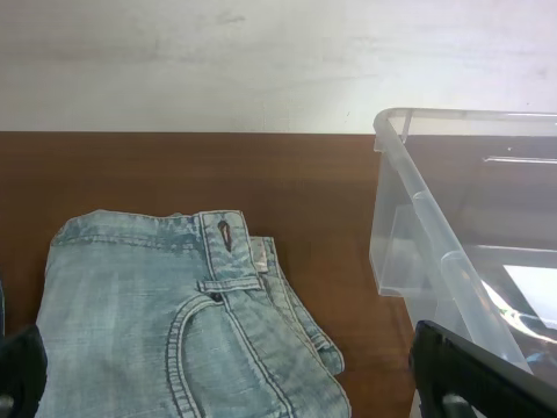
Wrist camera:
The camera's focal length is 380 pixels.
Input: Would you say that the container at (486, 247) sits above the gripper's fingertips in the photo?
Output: Yes
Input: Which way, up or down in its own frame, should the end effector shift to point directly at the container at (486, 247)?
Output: Down
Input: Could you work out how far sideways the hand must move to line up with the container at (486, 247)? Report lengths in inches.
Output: Right 9.8 inches
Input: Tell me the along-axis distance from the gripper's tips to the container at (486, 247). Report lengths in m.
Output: 0.241 metres
